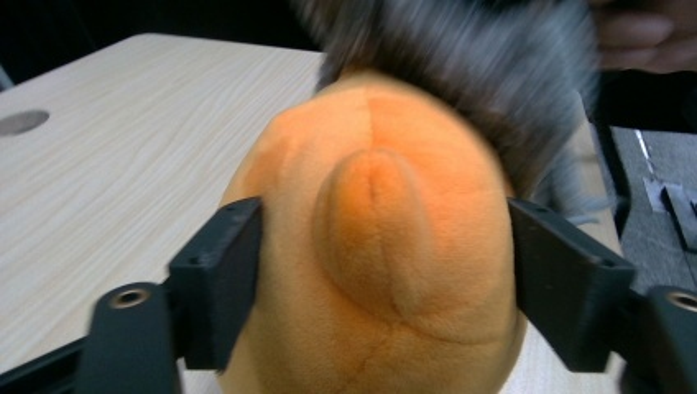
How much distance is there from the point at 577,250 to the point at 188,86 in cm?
41.6

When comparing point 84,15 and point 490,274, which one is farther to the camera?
point 84,15

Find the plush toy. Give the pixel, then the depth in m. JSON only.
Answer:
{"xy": [378, 229], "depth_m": 0.071}

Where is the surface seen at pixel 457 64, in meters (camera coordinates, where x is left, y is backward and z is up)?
(-0.034, -0.111, 0.041)

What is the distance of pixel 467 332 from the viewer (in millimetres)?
75

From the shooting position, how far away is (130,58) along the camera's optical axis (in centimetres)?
46.0

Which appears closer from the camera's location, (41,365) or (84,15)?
(41,365)

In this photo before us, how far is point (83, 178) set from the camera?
27.9cm

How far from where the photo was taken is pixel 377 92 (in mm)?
107

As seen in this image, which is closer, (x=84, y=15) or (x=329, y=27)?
(x=329, y=27)

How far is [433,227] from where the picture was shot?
0.075 metres

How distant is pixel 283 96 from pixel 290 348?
32.9 centimetres

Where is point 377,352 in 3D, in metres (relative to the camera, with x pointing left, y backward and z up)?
(-0.006, -0.076, -0.033)

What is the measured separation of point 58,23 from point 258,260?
70.26 inches

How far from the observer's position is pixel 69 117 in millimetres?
350

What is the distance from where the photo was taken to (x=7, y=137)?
32.6 cm

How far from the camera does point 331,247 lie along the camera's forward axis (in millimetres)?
75

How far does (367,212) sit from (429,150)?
2.3cm
